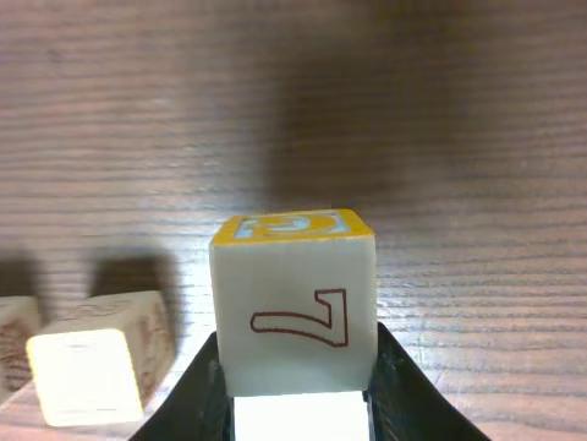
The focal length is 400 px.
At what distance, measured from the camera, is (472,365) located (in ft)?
0.458

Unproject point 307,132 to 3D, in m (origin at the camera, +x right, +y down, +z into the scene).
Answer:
(0.004, -0.028, 0.128)

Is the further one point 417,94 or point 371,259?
point 417,94

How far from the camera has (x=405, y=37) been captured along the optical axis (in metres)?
0.121

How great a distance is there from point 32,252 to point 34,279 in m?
0.010

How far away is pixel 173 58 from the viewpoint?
126mm

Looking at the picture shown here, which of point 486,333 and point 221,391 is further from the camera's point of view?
point 486,333

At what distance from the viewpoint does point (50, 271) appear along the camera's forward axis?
0.143m

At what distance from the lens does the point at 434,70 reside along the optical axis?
0.122m

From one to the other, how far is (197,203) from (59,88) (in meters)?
0.059

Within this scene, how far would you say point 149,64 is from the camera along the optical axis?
12.7 cm

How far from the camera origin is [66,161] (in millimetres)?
134

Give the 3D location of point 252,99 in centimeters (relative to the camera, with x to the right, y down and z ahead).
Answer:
(-1.3, -3.9, 12.7)

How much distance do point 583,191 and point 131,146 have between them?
14.8 cm

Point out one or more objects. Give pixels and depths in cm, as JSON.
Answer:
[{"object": "yellow-topped block", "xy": [292, 294], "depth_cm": 7.8}]

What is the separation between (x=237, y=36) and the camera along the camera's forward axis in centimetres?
12.3

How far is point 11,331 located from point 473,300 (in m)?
0.157

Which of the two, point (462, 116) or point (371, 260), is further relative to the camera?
point (462, 116)
